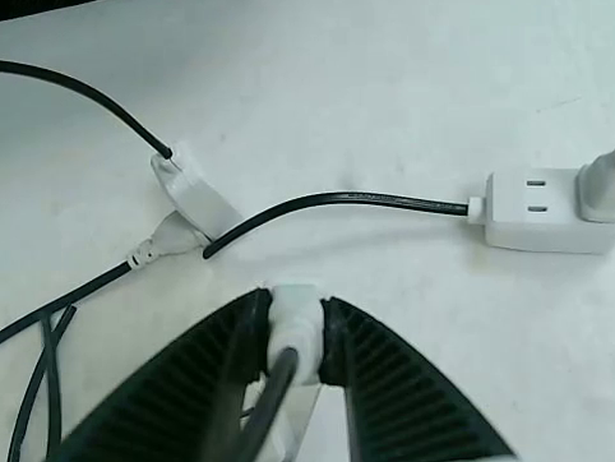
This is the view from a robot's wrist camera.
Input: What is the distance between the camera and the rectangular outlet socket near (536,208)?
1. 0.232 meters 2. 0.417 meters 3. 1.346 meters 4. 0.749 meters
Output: 1
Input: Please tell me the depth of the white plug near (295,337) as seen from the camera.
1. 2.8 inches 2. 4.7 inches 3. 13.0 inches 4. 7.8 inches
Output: 2
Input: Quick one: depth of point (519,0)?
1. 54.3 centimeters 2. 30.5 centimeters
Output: 2
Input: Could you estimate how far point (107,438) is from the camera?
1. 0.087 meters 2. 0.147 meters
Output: 1
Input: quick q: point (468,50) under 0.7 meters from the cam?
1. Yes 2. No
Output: 1
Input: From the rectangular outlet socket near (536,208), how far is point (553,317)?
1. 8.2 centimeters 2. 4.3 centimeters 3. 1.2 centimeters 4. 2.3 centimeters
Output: 2
